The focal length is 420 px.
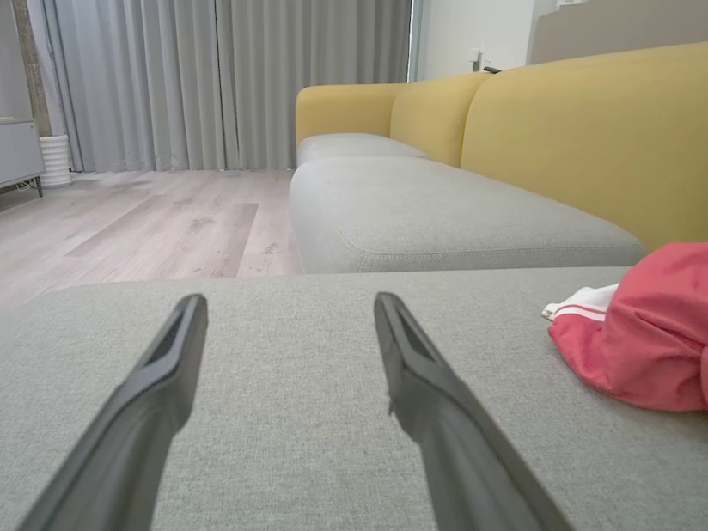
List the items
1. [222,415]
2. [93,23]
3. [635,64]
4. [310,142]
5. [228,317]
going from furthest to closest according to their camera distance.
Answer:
[93,23], [310,142], [635,64], [228,317], [222,415]

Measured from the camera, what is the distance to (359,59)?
3.608 metres

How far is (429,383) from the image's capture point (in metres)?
0.078

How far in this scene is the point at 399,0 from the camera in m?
3.506

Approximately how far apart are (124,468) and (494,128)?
1.609 meters

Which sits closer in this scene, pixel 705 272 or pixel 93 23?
pixel 705 272

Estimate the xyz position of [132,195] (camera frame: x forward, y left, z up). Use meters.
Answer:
(2.593, 1.454, 0.467)

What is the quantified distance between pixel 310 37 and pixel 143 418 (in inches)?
154.92

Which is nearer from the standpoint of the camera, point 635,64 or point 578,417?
point 578,417

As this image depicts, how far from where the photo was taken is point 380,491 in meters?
0.216

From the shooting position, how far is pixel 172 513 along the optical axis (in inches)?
7.59

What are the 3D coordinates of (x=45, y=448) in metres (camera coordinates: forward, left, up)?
(0.218, 0.182, -0.109)

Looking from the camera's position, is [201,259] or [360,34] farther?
[360,34]

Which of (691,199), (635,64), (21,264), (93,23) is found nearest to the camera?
(691,199)

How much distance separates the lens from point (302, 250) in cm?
114.9

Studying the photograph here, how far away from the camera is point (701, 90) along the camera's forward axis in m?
0.781

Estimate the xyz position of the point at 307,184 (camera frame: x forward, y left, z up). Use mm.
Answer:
(1298, 146, 251)

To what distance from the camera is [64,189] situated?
9.037 ft

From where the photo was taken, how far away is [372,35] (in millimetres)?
3562

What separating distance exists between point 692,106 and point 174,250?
62.21 inches

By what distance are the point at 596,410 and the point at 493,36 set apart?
2318 mm

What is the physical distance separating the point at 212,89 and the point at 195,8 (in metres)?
0.634

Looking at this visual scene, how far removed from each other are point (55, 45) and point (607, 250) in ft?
13.671
